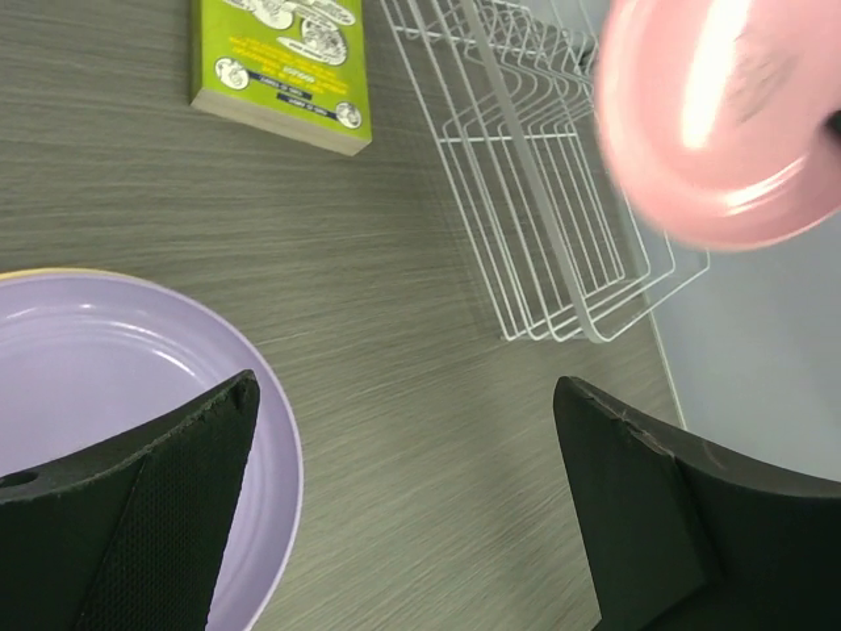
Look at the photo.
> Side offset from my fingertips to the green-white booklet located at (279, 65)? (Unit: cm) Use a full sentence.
Measured left/right from the fingertips, the green-white booklet located at (279, 65) sits 9.6 centimetres to the left.
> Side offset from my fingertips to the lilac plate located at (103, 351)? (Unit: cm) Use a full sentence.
Measured left/right from the fingertips, the lilac plate located at (103, 351) sits 15.7 centimetres to the left.
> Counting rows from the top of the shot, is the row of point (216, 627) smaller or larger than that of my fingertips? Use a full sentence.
The row number is larger for point (216, 627).
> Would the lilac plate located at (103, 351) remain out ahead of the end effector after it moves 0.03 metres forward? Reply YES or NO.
YES
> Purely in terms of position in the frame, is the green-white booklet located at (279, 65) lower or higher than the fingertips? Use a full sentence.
In the frame, the green-white booklet located at (279, 65) appears higher than the fingertips.
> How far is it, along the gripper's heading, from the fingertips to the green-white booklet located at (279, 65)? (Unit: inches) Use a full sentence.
The remaining forward travel before the fingers are even with the green-white booklet located at (279, 65) is 11.5 inches.
